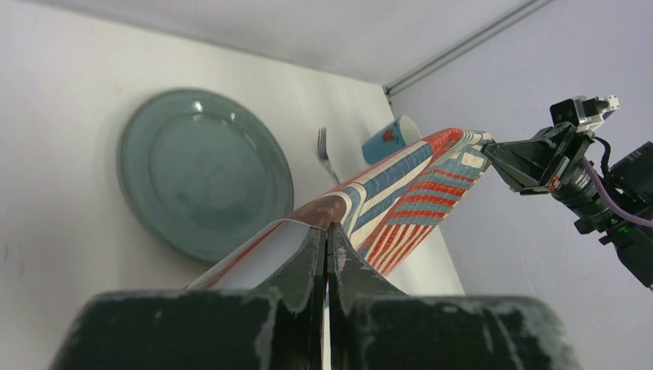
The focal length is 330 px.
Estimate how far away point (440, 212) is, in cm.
38.9
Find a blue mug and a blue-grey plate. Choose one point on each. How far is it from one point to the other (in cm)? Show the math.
Blue mug: pixel (400, 135), depth: about 62.1 cm
Blue-grey plate: pixel (207, 180), depth: about 39.3 cm
Gap across the image: about 28.8 cm
Depth gap = 62.1 - 39.3 = 22.8 cm
Straight-line distance = sqrt(gap across the image^2 + depth gap^2) = sqrt(28.8^2 + 22.8^2) = 36.7 cm
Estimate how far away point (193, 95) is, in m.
0.406
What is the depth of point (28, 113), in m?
0.290
